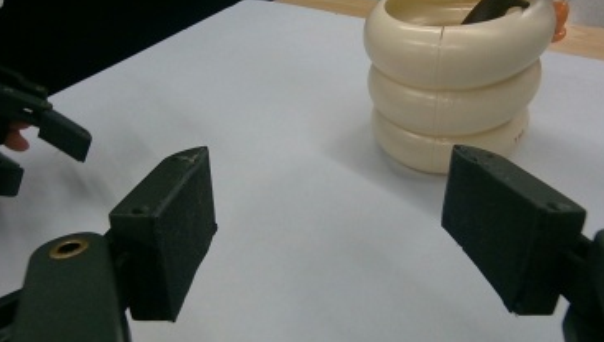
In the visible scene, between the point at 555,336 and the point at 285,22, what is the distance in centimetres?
45.2

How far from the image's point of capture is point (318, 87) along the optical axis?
35.3 cm

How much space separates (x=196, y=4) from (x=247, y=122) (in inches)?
36.15

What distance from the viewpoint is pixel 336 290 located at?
0.197 meters

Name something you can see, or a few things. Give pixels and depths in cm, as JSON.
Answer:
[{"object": "cream ribbed cup", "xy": [455, 74], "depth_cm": 18.4}]

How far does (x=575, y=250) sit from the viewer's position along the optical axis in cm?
7.3

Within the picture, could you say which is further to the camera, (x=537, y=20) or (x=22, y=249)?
(x=22, y=249)

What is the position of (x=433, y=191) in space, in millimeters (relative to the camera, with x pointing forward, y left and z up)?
(233, -86, -14)

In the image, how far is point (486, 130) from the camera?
21.2 cm

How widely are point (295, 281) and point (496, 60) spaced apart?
15.9 centimetres

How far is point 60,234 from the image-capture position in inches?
10.80

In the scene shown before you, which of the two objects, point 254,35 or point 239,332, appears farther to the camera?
point 254,35

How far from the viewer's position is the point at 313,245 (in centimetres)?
22.1

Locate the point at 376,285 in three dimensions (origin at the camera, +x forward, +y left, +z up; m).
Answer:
(0.194, -0.041, -0.063)

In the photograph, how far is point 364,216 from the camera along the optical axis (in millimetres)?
230

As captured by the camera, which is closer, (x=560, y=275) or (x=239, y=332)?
(x=560, y=275)

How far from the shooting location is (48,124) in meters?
0.261
